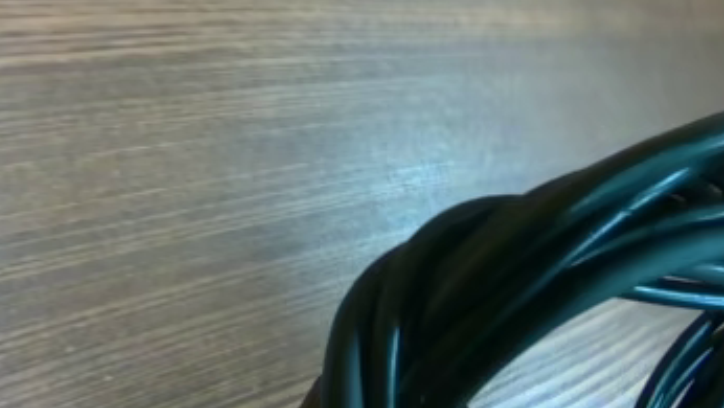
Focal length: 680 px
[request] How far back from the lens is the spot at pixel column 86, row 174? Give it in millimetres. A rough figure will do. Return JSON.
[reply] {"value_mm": 220}
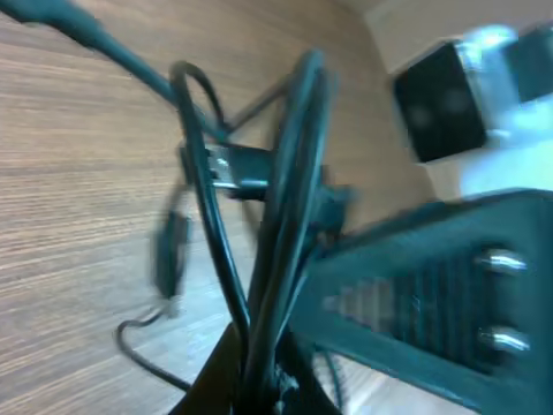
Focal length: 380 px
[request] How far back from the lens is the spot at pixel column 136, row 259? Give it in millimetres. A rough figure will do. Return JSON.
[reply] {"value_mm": 278}
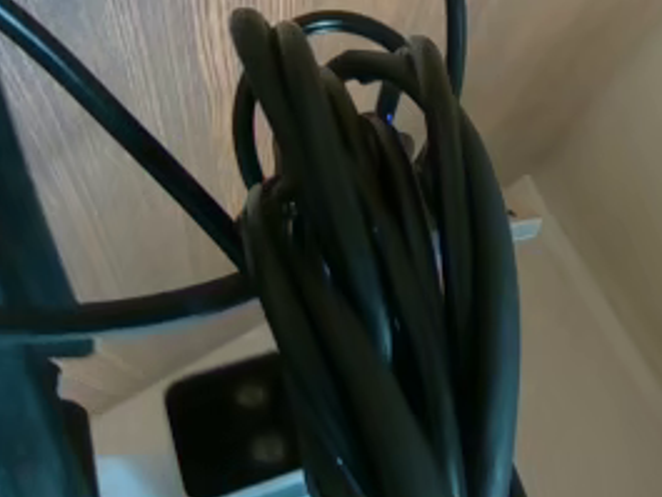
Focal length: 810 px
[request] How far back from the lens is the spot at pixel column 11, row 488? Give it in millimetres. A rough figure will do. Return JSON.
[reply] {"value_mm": 120}
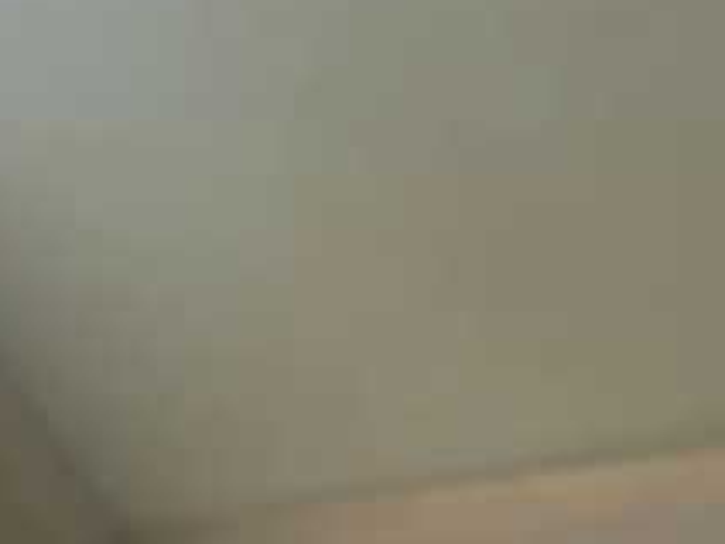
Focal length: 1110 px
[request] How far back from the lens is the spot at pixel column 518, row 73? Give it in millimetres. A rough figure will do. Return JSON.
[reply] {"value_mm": 539}
